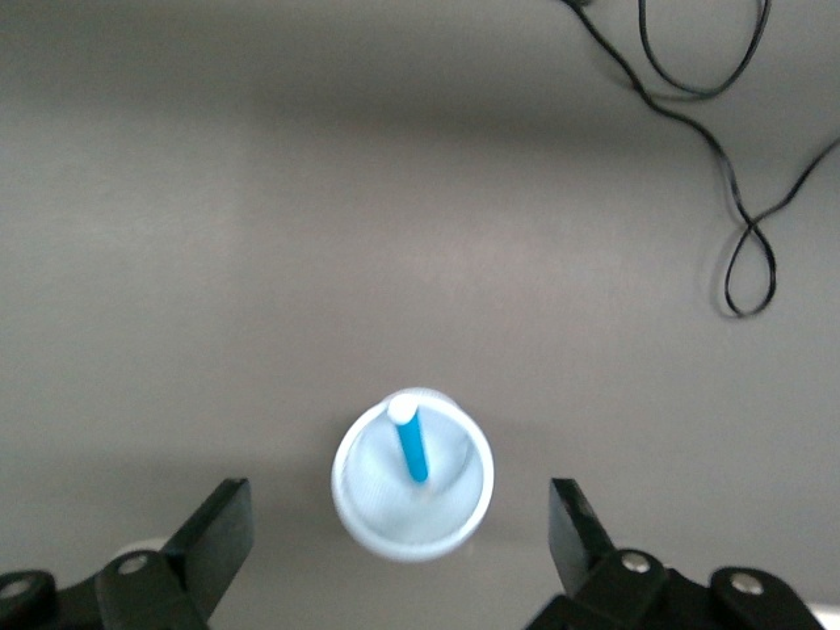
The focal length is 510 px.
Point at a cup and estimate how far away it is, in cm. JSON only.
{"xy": [446, 519], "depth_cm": 31.9}
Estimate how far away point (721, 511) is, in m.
0.39
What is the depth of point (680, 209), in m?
0.40
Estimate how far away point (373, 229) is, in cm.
39.3
